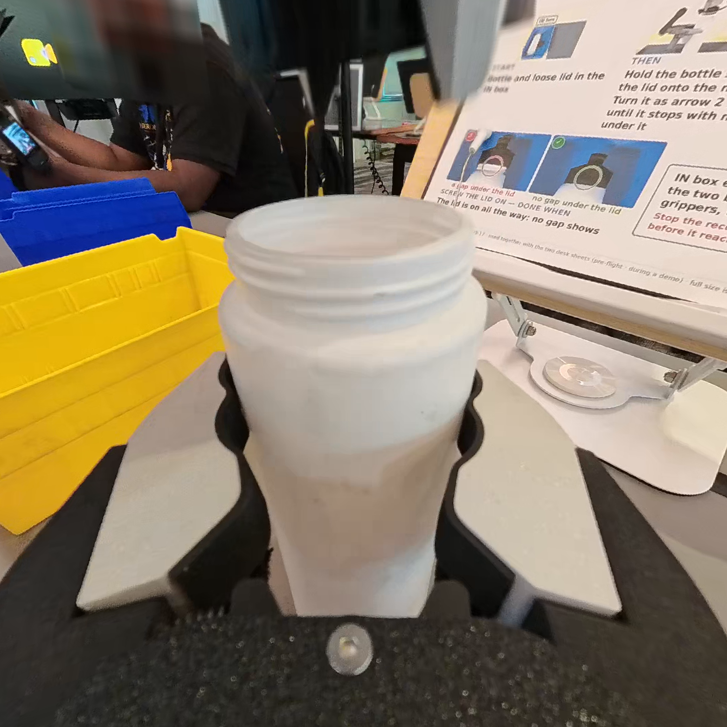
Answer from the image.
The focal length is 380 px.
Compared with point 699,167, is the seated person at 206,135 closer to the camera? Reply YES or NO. NO
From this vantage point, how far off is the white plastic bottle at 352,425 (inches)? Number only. 3.4
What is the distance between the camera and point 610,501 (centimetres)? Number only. 7.4
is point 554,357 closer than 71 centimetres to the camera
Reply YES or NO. YES
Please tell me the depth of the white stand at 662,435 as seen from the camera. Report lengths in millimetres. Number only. 304
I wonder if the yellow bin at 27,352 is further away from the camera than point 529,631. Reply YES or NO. YES
